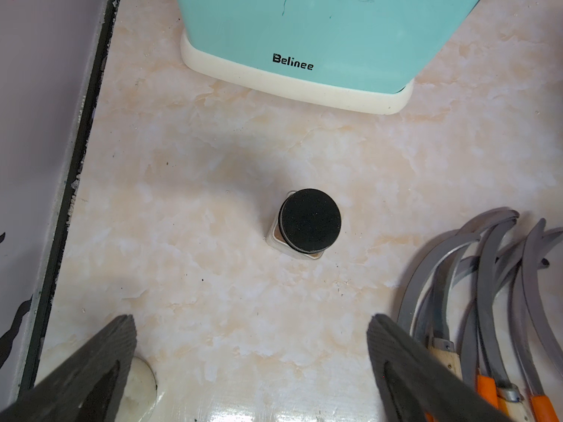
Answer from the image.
Q: With scissors working down from the picture's top, which of the round black cap at 310,219 or the mint-green toaster do they reach first? Format: JSON
A: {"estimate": "the mint-green toaster"}
Q: Measuring distance in pixels from the image's bottom edge, which of the mint-green toaster or the round black cap at 310,219 is farther? Format: JSON
A: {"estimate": "the mint-green toaster"}
